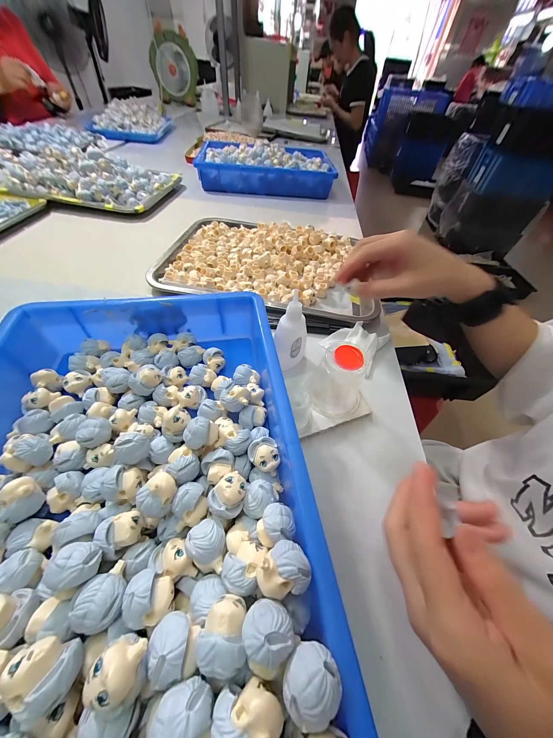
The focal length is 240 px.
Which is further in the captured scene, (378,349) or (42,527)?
(378,349)

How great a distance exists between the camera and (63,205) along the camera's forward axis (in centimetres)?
50.1

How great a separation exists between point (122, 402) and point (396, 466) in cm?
26.2

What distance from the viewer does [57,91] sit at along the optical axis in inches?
35.74

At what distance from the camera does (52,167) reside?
514mm

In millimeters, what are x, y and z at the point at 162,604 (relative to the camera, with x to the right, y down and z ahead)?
(-61, 126, 131)

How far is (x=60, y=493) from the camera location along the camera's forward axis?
179 millimetres

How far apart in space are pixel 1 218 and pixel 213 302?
1.692 feet

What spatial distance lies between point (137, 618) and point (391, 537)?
14.4 cm

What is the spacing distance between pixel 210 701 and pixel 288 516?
3.07 inches

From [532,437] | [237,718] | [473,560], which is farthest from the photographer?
[532,437]

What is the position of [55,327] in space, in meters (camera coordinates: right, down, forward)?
(-0.232, -0.043, 0.257)

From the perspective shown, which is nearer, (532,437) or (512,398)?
(532,437)

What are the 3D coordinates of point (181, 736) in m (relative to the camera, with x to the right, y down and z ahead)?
(-0.036, 0.138, 0.092)

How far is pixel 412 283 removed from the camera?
0.822ft

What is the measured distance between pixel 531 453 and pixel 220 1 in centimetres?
180.6

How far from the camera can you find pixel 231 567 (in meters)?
0.14

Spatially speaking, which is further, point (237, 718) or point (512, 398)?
point (512, 398)

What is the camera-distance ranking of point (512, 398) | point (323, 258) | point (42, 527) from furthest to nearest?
point (323, 258) → point (512, 398) → point (42, 527)

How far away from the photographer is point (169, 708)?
9.9 centimetres

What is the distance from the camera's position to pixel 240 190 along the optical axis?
0.66 meters

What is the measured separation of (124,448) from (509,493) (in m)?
0.35

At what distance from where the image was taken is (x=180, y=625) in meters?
0.12
